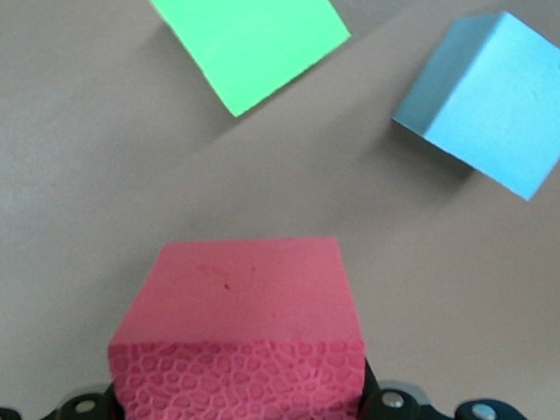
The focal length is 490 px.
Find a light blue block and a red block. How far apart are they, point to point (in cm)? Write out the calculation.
Light blue block: at (500, 97), depth ≈ 21.5 cm
Red block: at (236, 347), depth ≈ 10.5 cm
Difference across the image ≈ 12.8 cm
Depth difference = 21.5 − 10.5 = 11.0 cm
Straight-line distance = √(difference across the image² + depth difference²) = √(12.8² + 11.0²) = 16.9 cm
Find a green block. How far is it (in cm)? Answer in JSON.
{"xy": [245, 6], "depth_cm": 19.4}
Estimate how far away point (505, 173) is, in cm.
22.4
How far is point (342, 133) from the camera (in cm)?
27.0
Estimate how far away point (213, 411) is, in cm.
10.9
